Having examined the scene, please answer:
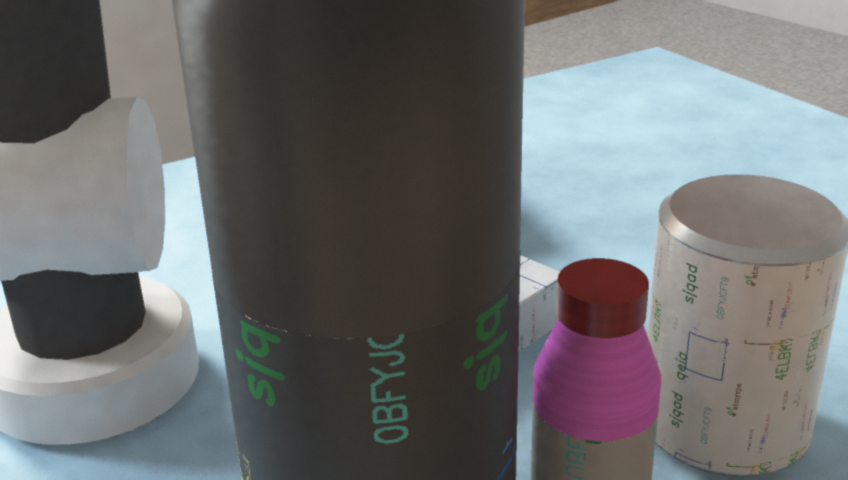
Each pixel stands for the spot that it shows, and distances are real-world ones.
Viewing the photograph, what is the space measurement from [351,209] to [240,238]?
3.3 centimetres

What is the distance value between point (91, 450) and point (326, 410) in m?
0.234

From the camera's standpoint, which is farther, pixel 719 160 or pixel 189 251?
pixel 719 160

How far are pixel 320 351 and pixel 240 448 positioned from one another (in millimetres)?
63

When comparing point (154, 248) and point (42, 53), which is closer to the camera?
point (42, 53)

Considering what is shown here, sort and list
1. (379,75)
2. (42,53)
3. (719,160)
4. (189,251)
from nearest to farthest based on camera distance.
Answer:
(379,75)
(42,53)
(189,251)
(719,160)

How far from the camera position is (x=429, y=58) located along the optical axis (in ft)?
0.740

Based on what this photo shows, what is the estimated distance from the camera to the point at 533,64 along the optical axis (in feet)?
11.846

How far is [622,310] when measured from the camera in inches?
12.91

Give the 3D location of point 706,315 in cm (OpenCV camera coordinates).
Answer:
(11.0, 2.9, 39.8)

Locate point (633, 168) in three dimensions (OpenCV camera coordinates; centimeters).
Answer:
(14.5, -4.9, 70.6)

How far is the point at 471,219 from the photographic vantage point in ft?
0.826

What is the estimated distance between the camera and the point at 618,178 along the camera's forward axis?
2.273 feet

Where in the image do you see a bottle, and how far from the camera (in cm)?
[596, 378], 33.7 cm

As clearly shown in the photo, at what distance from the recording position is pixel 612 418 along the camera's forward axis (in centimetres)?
33.9

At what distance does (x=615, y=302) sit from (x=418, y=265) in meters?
0.101

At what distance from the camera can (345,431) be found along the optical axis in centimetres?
27.0

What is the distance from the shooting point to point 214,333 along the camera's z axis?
1.772ft
